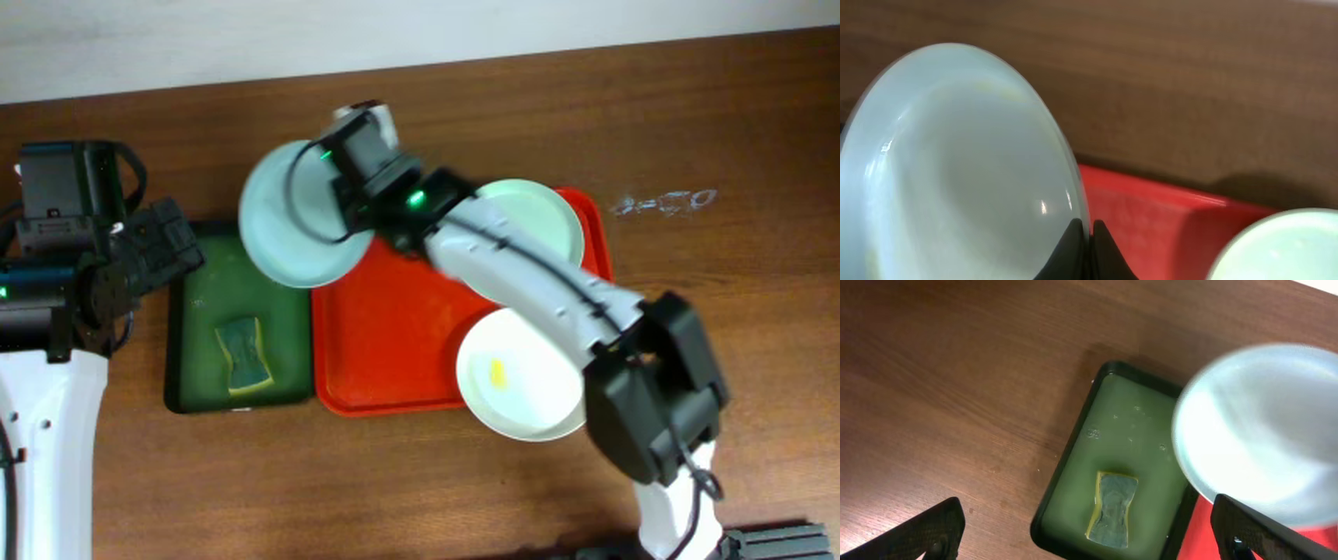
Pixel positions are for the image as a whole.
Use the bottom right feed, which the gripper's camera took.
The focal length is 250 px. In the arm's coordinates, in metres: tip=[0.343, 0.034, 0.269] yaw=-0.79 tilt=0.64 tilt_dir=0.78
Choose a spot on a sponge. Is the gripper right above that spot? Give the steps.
Sponge: at (1111, 509)
Spot straight below the gripper: (1088, 479)
Offset right in the picture ~ 0.032 m
Offset up in the picture ~ -0.037 m
Picture right, in the arm's axes = (cos(yaw), sin(yaw)) = (cos(-0.79), sin(-0.79)) = (0.704, -0.710)
Picture up, in the arm's axes = (-sin(yaw), cos(yaw)) = (0.710, 0.704)
Move = offset right * picture right + offset up * picture up = 0.032 * (0.704, -0.710) + (-0.037) * (0.710, 0.704) = (-0.004, -0.049) m
Goal = tip + move = (0.343, 0.034) + (-0.004, -0.049) = (0.339, -0.015) m
Distance to move = sqrt((-0.004)**2 + (-0.049)**2) = 0.049 m
Lined up (within 0.02 m)? 0.049 >= 0.02, so no
